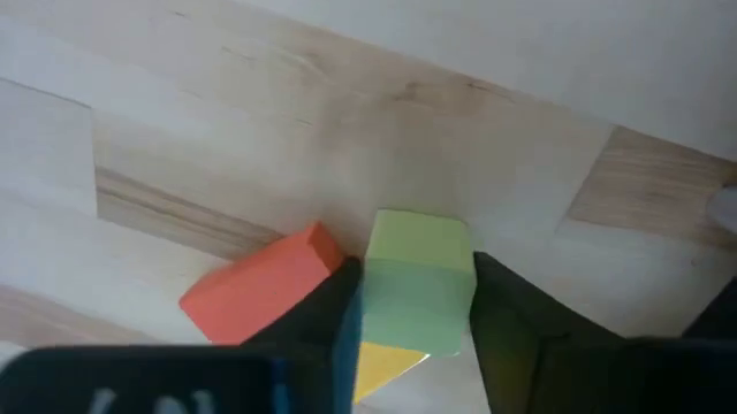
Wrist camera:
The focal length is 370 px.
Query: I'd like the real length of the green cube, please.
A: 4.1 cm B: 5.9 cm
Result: A
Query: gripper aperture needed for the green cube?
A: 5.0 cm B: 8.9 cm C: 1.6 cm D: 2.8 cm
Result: D
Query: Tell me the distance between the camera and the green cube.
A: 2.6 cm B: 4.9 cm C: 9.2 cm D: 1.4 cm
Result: C
